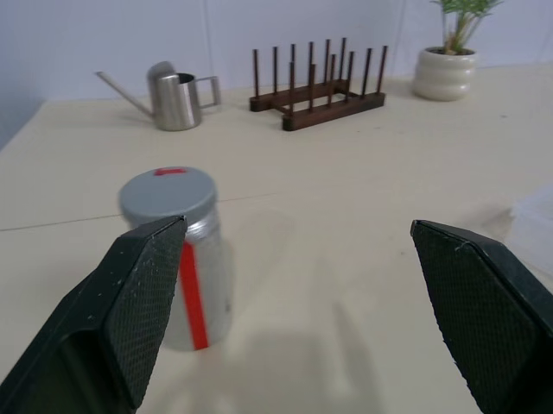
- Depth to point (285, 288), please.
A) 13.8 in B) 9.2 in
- B
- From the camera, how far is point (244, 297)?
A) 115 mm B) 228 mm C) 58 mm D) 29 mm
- B
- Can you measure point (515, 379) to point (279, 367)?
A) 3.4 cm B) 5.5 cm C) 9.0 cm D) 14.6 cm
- D
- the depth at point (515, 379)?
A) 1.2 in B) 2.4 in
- B
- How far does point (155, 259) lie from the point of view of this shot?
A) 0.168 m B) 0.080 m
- B
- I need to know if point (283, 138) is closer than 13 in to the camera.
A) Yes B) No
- B
